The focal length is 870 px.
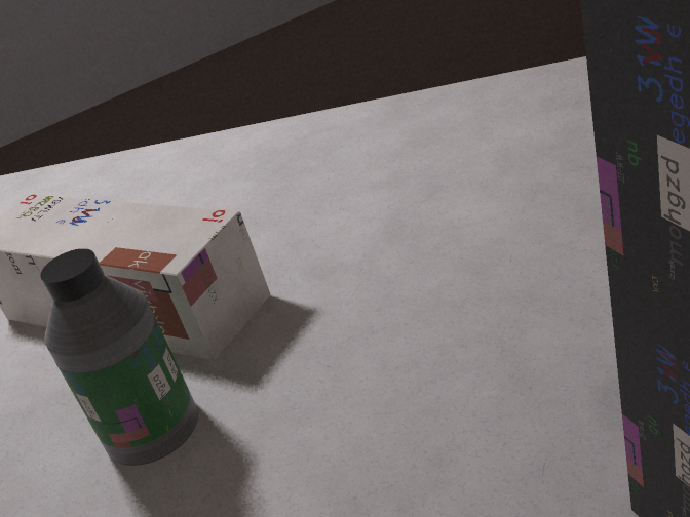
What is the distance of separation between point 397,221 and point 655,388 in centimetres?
33.6

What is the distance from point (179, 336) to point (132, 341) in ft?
0.334

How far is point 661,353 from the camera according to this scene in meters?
0.316

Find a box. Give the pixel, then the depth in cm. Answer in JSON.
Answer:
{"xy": [139, 250], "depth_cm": 56.1}

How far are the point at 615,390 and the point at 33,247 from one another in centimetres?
39.1

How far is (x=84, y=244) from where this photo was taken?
1.923 ft

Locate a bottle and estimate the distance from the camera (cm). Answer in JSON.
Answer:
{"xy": [116, 361], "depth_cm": 46.2}

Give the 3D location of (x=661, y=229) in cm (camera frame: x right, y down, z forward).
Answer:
(10.2, -0.9, 28.3)

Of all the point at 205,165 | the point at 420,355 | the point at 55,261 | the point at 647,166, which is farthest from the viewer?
the point at 205,165

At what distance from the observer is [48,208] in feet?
2.122

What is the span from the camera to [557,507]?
0.410 m

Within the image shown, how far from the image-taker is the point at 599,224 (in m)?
0.584

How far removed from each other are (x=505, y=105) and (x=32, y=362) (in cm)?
43.9

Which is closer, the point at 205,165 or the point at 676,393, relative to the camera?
the point at 676,393

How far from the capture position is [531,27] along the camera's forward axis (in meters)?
2.788

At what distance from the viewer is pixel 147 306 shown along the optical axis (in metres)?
0.479

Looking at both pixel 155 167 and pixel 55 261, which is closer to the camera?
pixel 55 261

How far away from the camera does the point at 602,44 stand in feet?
0.878

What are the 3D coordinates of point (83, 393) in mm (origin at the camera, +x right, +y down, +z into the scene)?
(-142, 73, 474)
